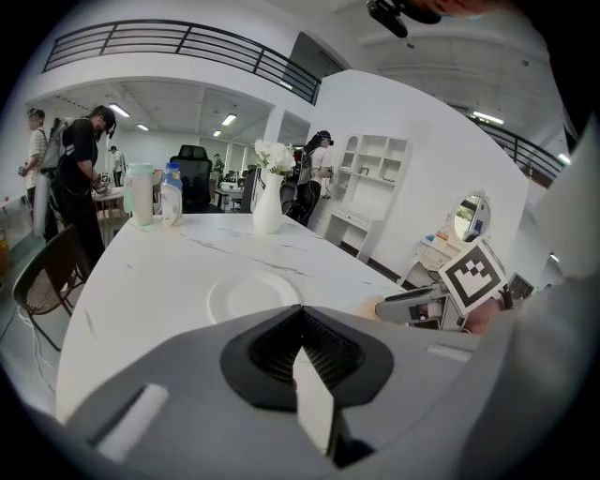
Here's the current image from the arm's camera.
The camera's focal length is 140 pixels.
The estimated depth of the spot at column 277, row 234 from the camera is 50.8 cm.
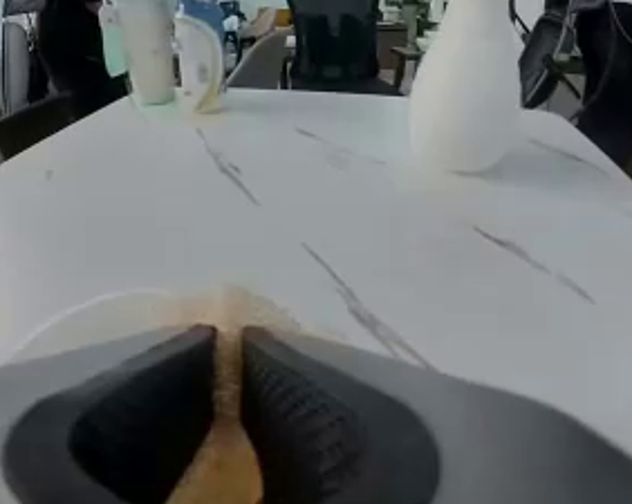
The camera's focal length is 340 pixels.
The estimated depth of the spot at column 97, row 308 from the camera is 16.2 cm.
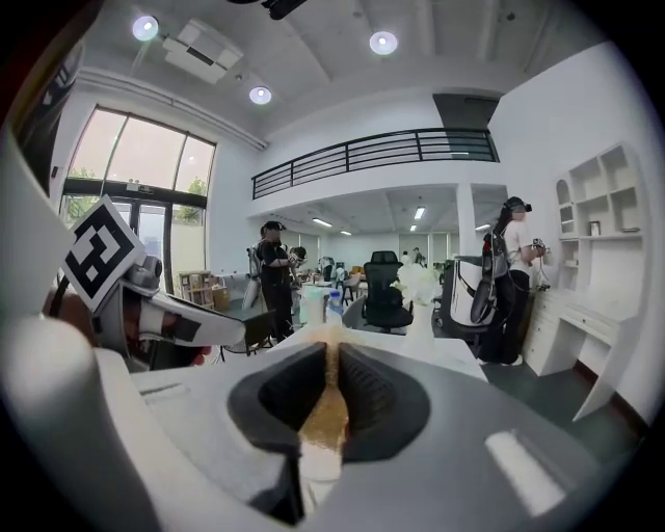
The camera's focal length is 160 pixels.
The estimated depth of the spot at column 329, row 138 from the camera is 319.9 cm.
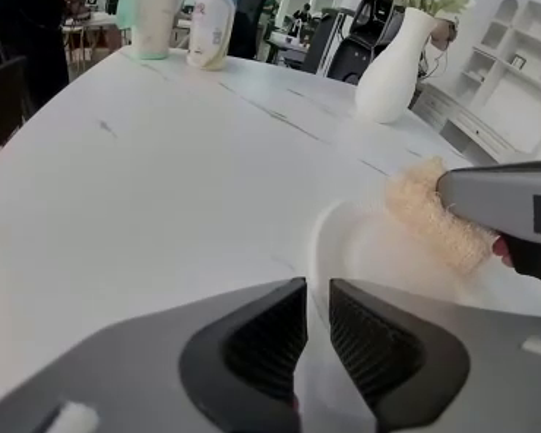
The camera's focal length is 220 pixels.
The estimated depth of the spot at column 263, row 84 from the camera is 32.9 cm.
